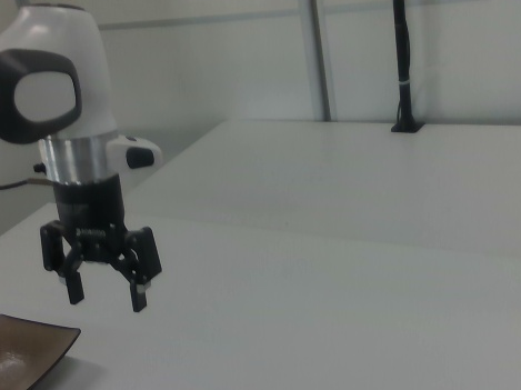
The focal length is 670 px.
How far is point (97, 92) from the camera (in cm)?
71.7
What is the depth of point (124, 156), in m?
0.754
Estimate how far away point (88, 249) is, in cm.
80.4
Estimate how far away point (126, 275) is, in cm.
79.7
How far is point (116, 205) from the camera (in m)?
0.775
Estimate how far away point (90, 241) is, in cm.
79.8
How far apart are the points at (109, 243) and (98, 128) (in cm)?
13.7
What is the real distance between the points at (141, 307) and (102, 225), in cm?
11.3
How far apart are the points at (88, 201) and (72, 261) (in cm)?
9.6
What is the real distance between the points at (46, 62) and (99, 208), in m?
0.172
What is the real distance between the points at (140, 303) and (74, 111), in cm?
24.4
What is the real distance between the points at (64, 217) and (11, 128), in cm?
15.0
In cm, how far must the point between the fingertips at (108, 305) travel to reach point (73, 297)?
4.5
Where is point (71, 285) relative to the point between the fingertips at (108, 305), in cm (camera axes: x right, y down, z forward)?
-4.5, -2.5, -0.3
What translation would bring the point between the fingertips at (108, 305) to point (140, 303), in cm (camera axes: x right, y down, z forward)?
4.6, -0.3, -2.8
